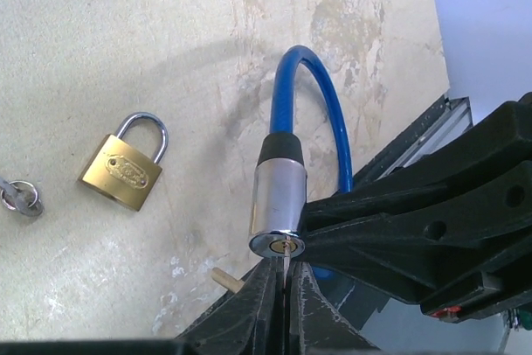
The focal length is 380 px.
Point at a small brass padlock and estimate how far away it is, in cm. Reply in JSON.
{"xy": [120, 174], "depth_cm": 21.3}
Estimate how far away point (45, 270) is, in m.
0.198
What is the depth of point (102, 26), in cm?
21.5
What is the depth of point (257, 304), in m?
0.095
